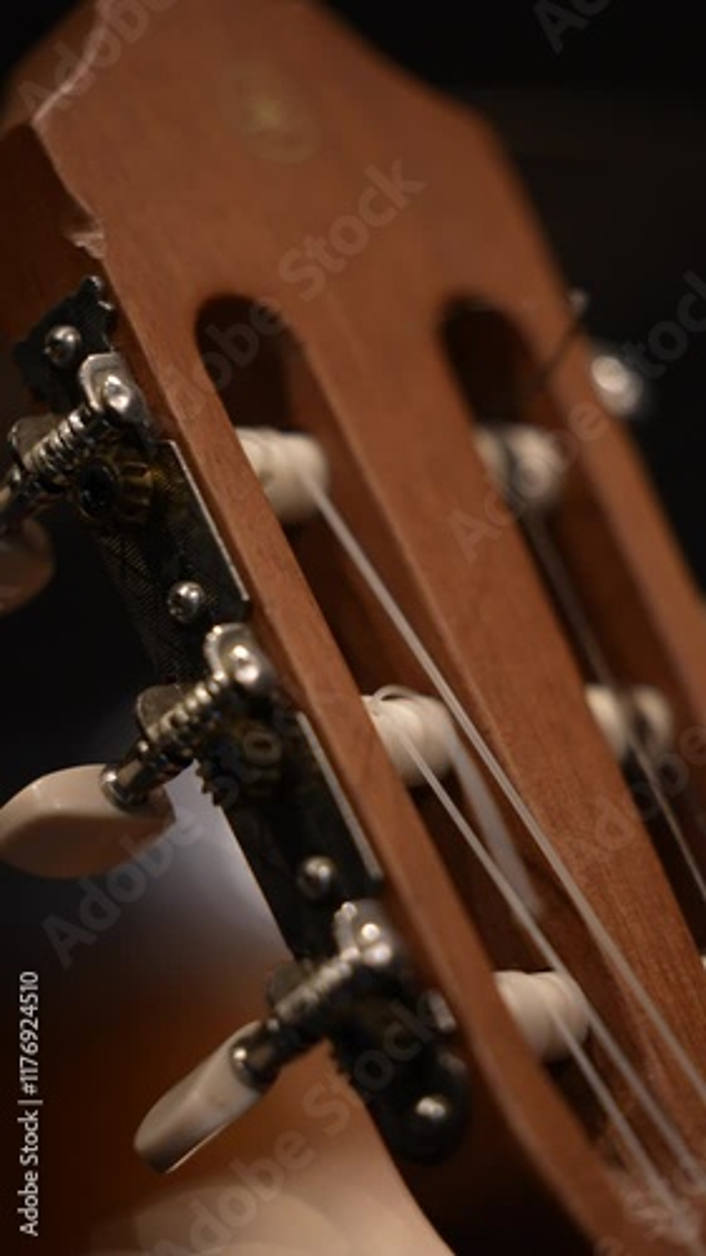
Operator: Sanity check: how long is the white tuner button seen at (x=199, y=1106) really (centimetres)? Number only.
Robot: 2.2
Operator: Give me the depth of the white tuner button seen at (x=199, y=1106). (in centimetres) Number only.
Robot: 32.8
